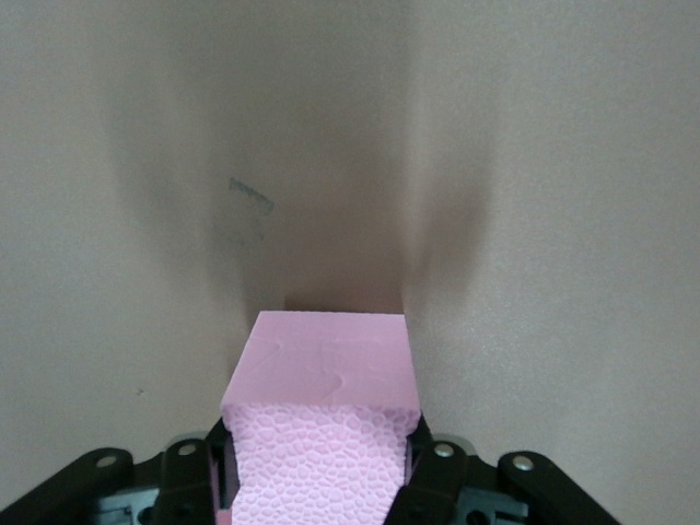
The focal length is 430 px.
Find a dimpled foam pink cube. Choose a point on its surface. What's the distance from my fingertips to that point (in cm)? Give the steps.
Where the fingertips would meet: at (326, 427), depth ~ 16.4 cm
Dimpled foam pink cube: at (322, 409), depth ~ 12.1 cm
Ahead = object depth - fingertip depth = 12.1 - 16.4 = -4.3 cm
Right of the fingertips ~ 0.1 cm
Down from the fingertips ~ -2.1 cm
Straight-line distance = sqrt(ahead**2 + right**2 + down**2) = sqrt((-4.3)**2 + 0.1**2 + (-2.1)**2) = 4.8 cm
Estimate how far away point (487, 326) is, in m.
0.172
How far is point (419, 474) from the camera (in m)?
0.103
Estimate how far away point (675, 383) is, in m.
0.168
